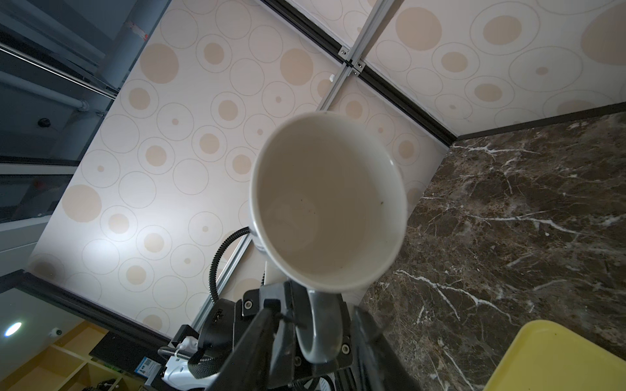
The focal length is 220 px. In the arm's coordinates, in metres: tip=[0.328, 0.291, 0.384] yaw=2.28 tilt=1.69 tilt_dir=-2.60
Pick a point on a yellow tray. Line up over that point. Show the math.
Yellow tray: at (551, 360)
Where the gripper would land: below the image
Error right in the image ~ 0.013 m
Error up in the image ~ 0.141 m
Image right, in the arm's axes = (cos(yaw), sin(yaw)) = (cos(2.28), sin(2.28)) = (-0.651, 0.759)
Image up, in the arm's axes = (-sin(yaw), cos(yaw)) = (-0.759, -0.651)
Move = error right * image right + error up * image up = 0.013 * (-0.651, 0.759) + 0.141 * (-0.759, -0.651) = (-0.115, -0.082) m
New position = tip + move = (0.328, 0.291) + (-0.115, -0.082) = (0.213, 0.209) m
Distance to move = sqrt((-0.115)**2 + (-0.082)**2) = 0.141 m
Lined up before the move (within 0.02 m)? 0.141 >= 0.02, so no
